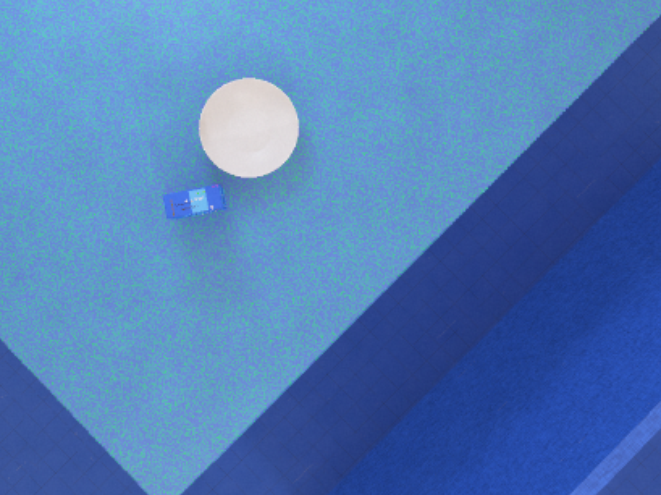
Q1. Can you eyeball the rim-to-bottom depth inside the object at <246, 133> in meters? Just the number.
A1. 0.03

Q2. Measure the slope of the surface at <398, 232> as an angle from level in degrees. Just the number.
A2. 0

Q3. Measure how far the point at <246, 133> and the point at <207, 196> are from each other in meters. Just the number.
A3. 0.12

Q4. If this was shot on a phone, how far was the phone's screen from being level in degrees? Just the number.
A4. 4

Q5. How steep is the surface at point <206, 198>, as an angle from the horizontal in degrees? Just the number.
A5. 0

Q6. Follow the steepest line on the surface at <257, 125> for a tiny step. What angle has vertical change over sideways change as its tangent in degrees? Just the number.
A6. 0

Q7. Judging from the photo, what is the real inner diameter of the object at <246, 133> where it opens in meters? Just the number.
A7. 0.12

